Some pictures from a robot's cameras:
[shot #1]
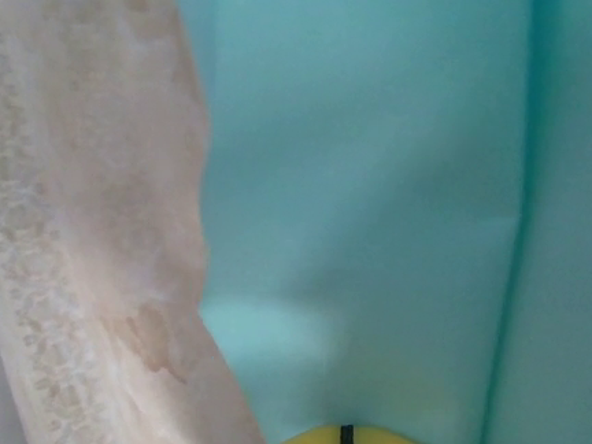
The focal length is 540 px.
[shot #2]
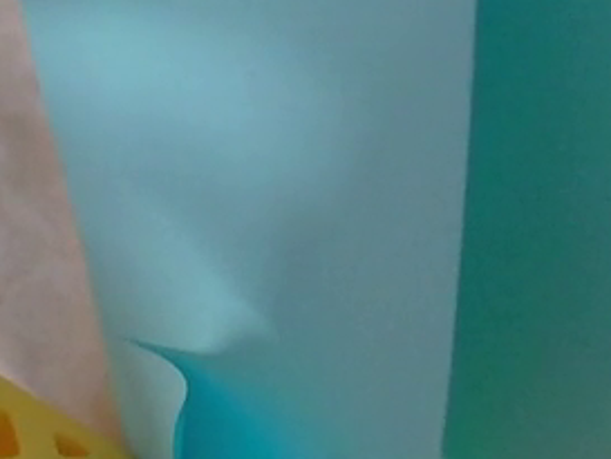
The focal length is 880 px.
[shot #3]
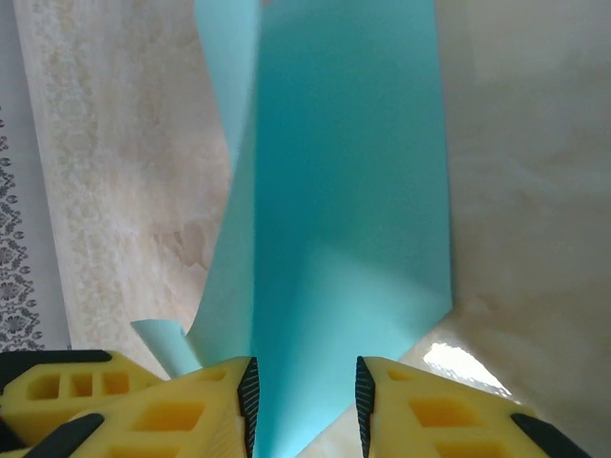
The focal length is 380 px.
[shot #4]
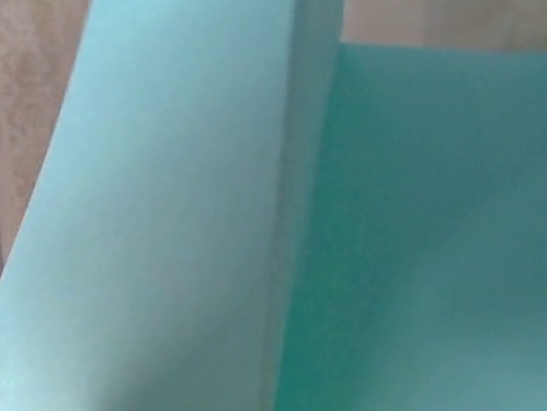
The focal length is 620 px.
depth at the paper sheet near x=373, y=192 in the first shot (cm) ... 8.3
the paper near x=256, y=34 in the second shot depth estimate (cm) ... 10.5
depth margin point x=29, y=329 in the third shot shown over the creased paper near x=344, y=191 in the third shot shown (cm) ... 51.5
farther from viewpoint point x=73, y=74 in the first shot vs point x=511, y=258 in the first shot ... point x=73, y=74 in the first shot
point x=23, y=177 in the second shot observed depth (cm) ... 16.2
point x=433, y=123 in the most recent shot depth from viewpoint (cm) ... 13.6
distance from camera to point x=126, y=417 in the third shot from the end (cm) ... 15.5
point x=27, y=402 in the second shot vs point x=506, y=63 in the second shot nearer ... point x=506, y=63 in the second shot
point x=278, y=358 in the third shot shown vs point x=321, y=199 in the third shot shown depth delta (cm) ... 2.3
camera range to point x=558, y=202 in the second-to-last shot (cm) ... 7.6
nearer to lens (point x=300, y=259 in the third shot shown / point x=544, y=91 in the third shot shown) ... point x=544, y=91 in the third shot shown
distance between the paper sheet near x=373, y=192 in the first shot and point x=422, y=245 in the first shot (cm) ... 1.1
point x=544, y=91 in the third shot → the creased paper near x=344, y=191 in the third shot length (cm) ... 5.9
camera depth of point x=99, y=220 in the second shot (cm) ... 14.3
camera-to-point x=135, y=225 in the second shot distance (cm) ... 13.4
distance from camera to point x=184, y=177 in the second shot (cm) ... 12.0
